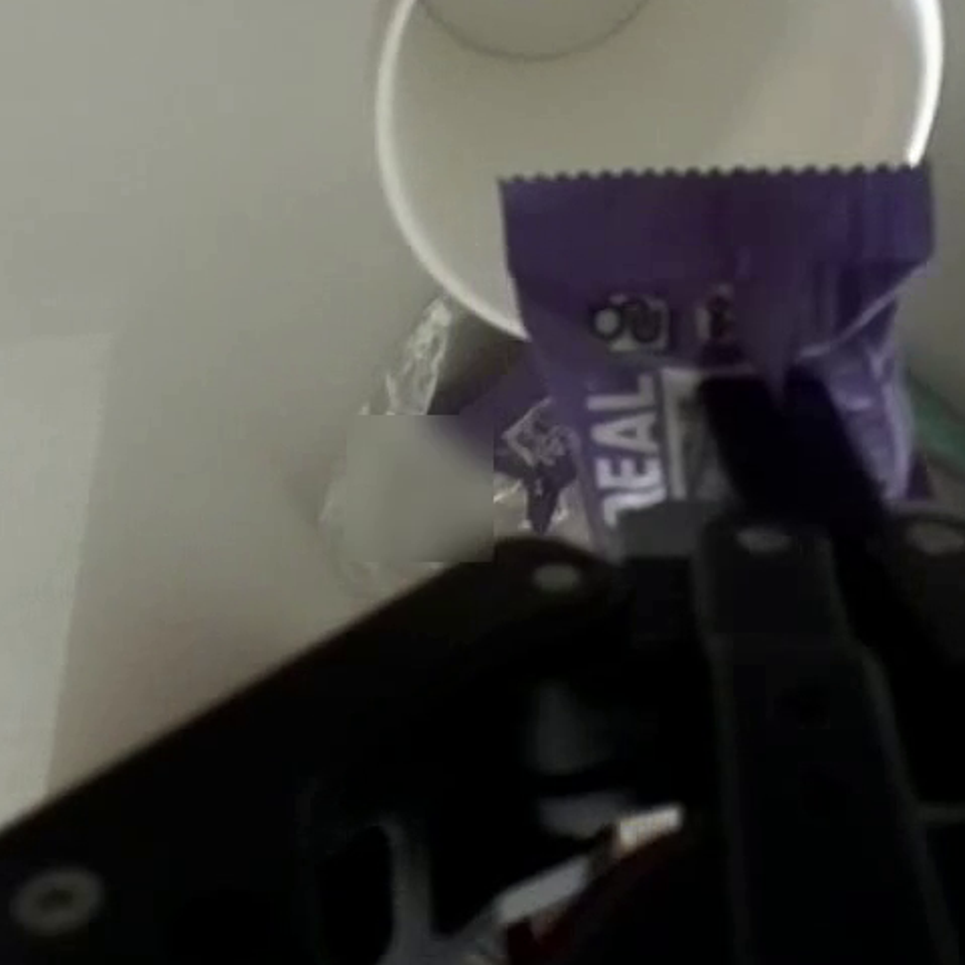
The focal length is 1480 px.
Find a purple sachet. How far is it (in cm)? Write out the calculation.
Location: (704, 272)
Edges: (540, 364), (894, 345)
Span in pixels = sqrt((894 - 540)**2 + (364 - 345)**2) = 355 px
Real span ~ 3.9 cm
Depth = focal length * real span / span in pixels = 1480 * 3.9 / 355 = 16.3 cm
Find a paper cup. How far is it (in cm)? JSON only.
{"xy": [659, 11], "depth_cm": 33.9}
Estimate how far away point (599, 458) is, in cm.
16.7
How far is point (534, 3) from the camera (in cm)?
34.3
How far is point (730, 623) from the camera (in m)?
0.110
